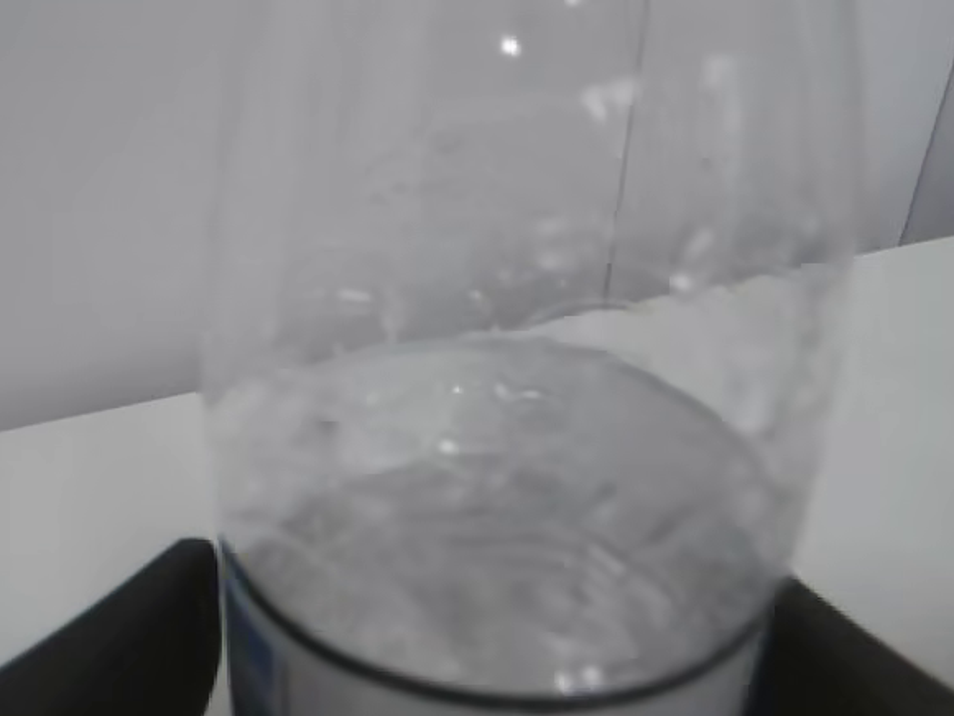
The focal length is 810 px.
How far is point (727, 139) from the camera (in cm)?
53.3
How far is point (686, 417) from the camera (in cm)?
34.9
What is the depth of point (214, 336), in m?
0.380
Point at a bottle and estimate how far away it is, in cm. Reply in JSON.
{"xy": [533, 239], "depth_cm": 47.5}
